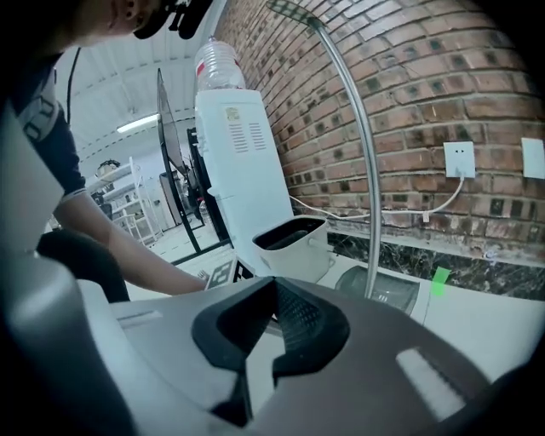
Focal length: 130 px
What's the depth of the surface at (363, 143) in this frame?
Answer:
about 149 mm
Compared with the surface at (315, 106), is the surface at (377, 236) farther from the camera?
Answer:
no
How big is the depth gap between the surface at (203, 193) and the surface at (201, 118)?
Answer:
about 583 mm
